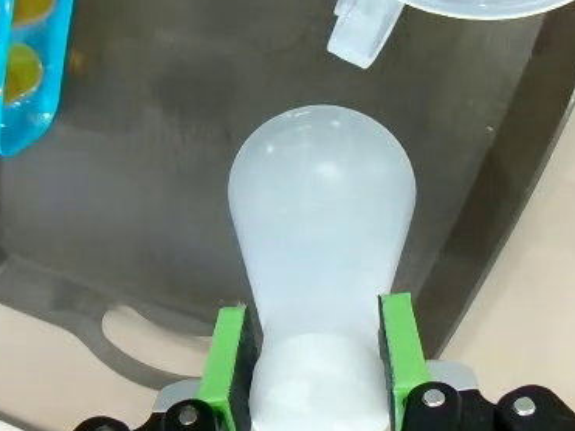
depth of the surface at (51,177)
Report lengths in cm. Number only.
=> 29.1
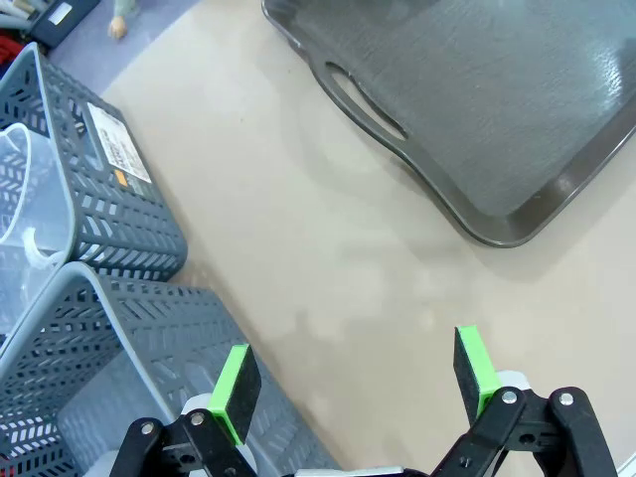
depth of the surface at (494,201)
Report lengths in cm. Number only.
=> 22.5
